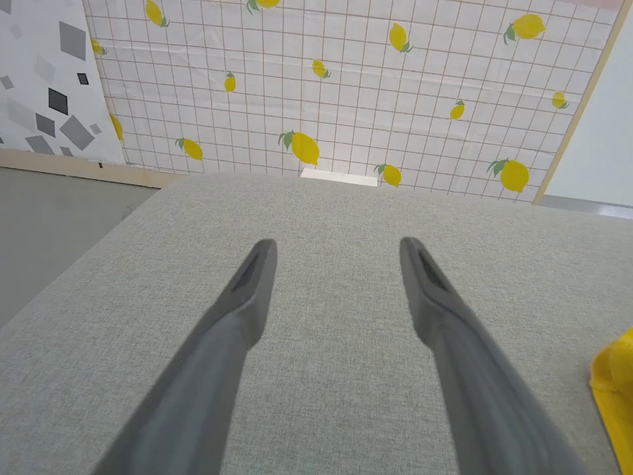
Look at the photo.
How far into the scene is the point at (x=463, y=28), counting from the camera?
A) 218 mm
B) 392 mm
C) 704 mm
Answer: C
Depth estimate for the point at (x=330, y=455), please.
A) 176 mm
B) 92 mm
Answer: A
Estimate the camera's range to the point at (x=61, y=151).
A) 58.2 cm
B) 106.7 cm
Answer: B
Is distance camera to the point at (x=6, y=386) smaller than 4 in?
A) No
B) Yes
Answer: A
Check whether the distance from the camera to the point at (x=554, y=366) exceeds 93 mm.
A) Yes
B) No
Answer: A
